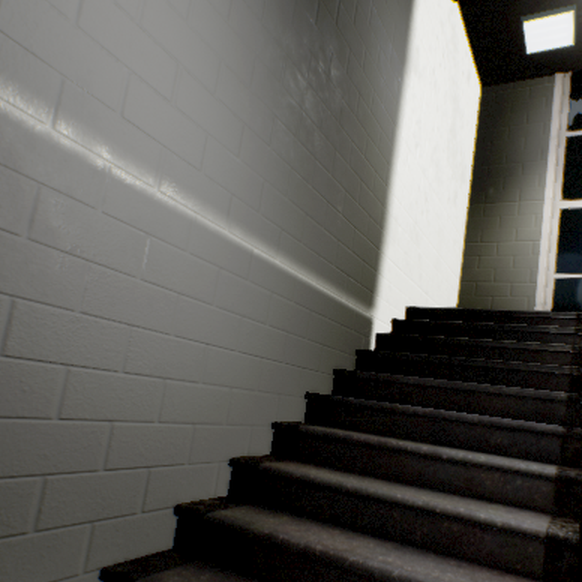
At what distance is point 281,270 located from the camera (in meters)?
2.52

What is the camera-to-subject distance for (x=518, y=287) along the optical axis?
539 centimetres

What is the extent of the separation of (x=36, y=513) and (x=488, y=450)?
1849 mm

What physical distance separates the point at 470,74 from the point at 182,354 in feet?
18.0

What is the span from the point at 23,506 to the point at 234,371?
98 cm

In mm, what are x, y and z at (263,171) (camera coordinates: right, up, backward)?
(-120, 554, -2386)

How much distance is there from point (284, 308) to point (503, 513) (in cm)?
142

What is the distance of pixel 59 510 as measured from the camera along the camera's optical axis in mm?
1497

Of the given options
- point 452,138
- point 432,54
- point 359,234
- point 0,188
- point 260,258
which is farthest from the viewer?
point 452,138

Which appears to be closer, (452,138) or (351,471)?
(351,471)

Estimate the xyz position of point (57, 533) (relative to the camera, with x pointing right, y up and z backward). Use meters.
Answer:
(-0.72, -0.76, -1.49)

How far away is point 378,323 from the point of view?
11.9 feet

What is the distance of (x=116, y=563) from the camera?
166 centimetres

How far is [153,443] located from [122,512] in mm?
256

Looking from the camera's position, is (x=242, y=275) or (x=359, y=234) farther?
(x=359, y=234)

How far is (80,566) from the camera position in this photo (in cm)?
155

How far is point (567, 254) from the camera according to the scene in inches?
212

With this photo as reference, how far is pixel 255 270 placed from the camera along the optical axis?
234cm

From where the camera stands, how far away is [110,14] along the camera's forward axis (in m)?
1.70

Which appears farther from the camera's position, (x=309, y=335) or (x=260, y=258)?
(x=309, y=335)

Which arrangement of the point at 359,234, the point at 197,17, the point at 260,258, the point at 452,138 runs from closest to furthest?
the point at 197,17
the point at 260,258
the point at 359,234
the point at 452,138

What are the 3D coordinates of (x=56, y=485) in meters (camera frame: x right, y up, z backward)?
(-0.72, -0.60, -1.49)

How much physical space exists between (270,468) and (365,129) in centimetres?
236
